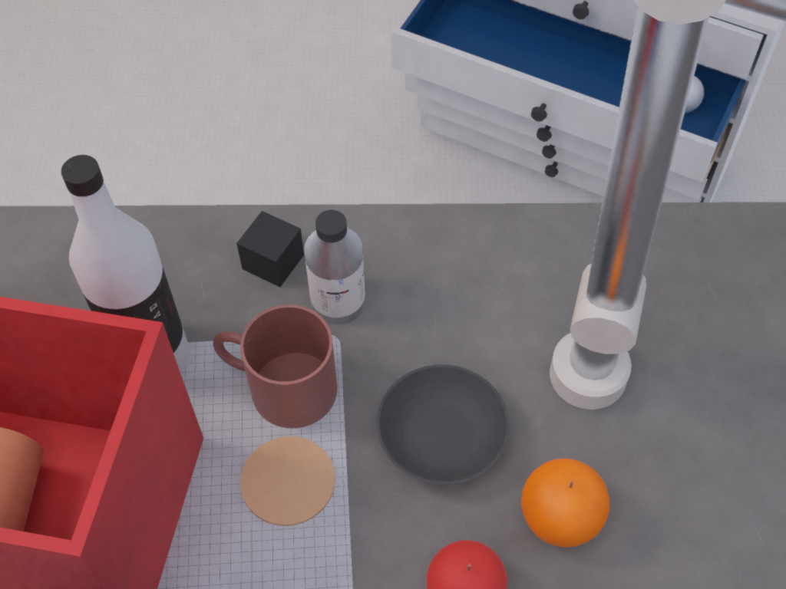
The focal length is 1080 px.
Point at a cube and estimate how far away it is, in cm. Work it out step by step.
Position in the image: (270, 248)
Edges: (242, 235), (298, 262)
Size in pixels = √((298 − 242)² + (262 − 235)²) = 62 px
Physical size ≈ 6.9 cm
Depth = focal length × physical size ÷ size in pixels = 1080 × 6.9 ÷ 62 = 120.2 cm
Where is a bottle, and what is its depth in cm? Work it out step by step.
Position in the image: (117, 257)
Edges: (77, 280), (157, 253)
Size in pixels = √((157 − 77)² + (280 − 253)²) = 84 px
Physical size ≈ 7.2 cm
Depth = focal length × physical size ÷ size in pixels = 1080 × 7.2 ÷ 84 = 92.6 cm
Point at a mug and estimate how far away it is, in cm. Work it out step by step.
Position in the image: (285, 358)
Edges: (259, 314), (314, 422)
Size in pixels = √((314 − 259)² + (422 − 314)²) = 121 px
Physical size ≈ 12.2 cm
Depth = focal length × physical size ÷ size in pixels = 1080 × 12.2 ÷ 121 = 108.9 cm
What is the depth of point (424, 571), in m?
0.995
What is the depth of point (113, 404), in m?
1.015
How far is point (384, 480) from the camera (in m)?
1.044
